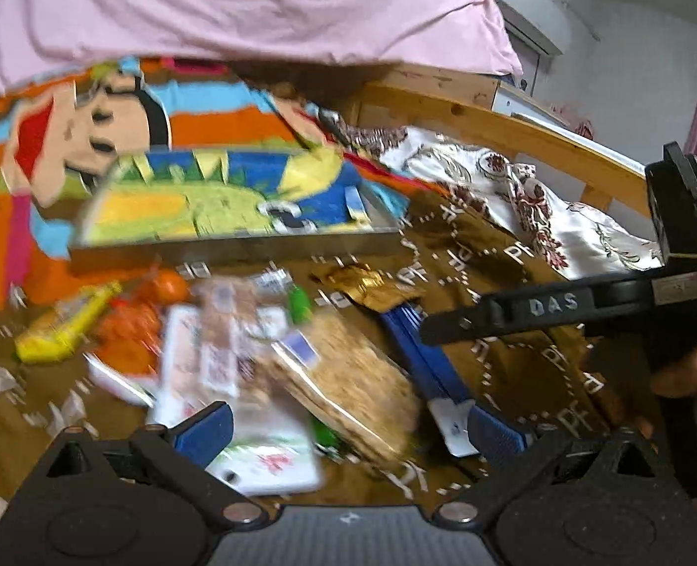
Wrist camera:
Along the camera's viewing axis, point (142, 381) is 19.7 cm out.
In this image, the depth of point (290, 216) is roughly 44.7 cm.
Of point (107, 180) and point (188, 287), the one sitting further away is point (107, 180).
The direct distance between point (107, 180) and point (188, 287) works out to 24.7 cm.
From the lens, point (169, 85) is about 54.8 cm away.
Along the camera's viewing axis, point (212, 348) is 19.7 cm out.
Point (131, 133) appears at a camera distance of 48.2 cm.
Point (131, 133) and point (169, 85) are 14.1 cm apart.
